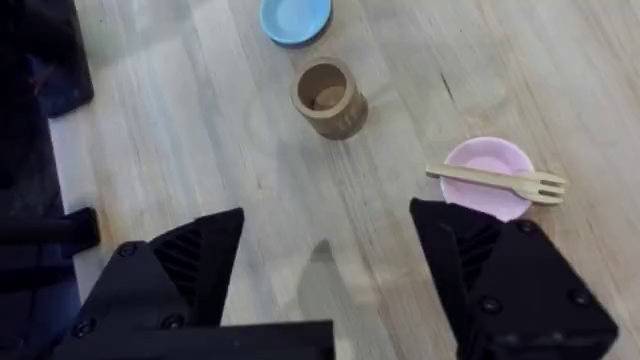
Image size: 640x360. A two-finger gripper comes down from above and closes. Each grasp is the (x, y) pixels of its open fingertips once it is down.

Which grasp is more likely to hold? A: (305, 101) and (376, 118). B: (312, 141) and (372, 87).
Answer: B

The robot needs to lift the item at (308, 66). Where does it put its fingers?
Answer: [[293, 121], [366, 80]]

